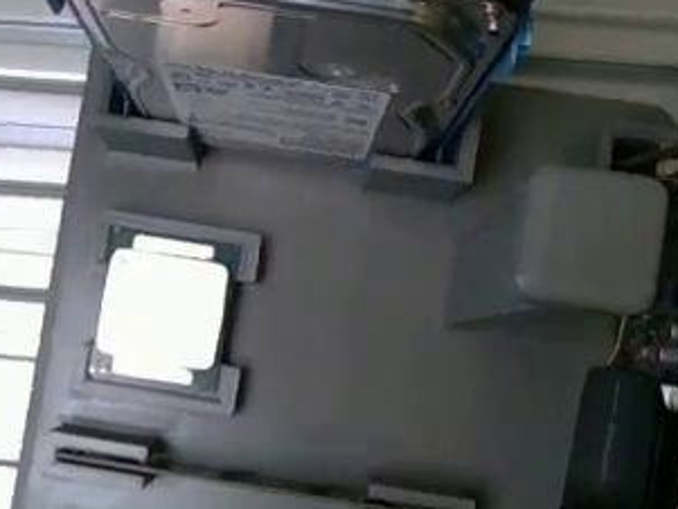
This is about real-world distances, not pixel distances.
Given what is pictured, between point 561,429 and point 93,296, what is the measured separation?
0.572ft

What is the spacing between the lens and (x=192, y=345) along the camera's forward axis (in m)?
0.30

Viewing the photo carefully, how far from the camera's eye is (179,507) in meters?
0.31

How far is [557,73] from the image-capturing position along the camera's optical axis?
0.34 m

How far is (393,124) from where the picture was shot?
25.8 cm

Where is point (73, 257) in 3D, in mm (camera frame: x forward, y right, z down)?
(318, -97, 1)

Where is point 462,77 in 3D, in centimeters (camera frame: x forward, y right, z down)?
(21.4, 2.9, -4.1)

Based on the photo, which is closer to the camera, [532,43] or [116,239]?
[116,239]

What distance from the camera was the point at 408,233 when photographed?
0.33 m

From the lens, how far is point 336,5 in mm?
185

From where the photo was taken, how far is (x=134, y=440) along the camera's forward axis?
297 millimetres

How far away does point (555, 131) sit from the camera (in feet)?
1.10

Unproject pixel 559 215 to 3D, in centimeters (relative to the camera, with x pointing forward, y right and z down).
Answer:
(18.8, 4.5, -0.8)

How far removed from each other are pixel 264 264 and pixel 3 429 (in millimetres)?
114

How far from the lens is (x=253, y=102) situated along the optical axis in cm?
25.6

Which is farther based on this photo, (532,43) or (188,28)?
(532,43)

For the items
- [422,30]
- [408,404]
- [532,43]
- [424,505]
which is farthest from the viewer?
[532,43]

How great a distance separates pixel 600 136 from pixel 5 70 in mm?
217

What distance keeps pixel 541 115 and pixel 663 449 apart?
0.14 metres

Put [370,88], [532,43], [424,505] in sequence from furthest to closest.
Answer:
[532,43], [424,505], [370,88]

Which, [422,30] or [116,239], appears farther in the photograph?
[116,239]

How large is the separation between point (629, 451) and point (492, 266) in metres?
0.07

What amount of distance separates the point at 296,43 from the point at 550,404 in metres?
0.18
